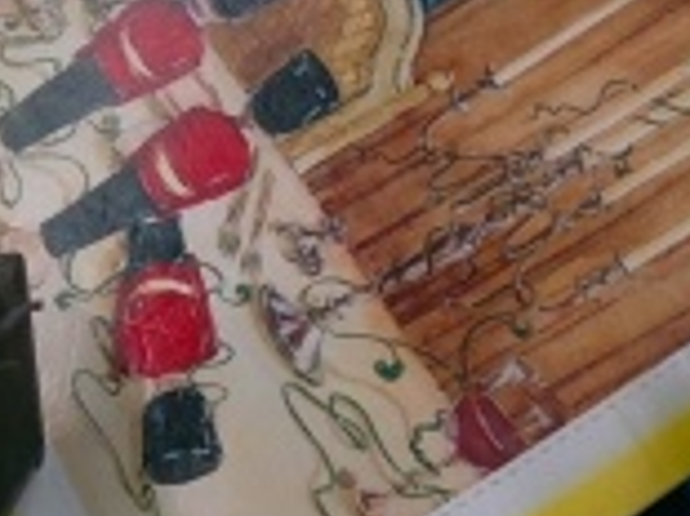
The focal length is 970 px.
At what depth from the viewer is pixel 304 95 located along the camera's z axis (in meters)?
0.138

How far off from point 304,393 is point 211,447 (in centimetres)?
1.4

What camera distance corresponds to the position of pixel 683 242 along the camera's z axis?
13.0 centimetres

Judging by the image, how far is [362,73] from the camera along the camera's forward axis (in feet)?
0.451

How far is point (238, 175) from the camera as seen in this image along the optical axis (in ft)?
0.449

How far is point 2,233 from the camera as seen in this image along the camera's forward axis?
5.39 inches

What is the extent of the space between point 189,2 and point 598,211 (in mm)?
66

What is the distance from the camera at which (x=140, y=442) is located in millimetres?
129

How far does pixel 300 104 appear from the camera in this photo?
137 mm

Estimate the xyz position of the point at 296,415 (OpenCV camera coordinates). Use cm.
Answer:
(-0.7, 2.1, 13.0)

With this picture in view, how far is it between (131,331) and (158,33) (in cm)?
4.4

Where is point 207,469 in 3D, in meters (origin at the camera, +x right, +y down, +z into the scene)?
(-0.018, 0.028, 0.130)

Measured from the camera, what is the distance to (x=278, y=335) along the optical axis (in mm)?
132

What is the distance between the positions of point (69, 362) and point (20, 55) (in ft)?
0.158

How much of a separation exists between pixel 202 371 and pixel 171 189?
26 millimetres

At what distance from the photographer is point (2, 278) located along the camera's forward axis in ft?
0.310

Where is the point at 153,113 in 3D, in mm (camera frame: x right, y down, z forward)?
(-28, -21, 139)

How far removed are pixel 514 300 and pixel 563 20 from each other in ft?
0.133
